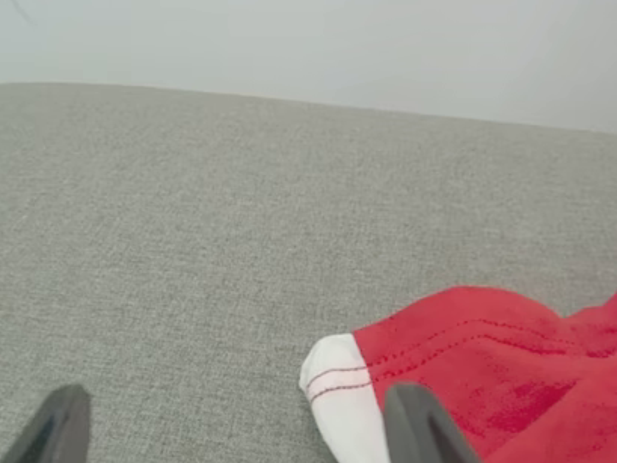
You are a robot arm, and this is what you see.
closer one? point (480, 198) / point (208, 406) Point (208, 406).
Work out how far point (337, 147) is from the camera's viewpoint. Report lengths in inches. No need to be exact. 16 inches.
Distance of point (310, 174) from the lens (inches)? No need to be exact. 14 inches.
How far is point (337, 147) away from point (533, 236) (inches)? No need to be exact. 5 inches.
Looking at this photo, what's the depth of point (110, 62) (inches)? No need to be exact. 25 inches.
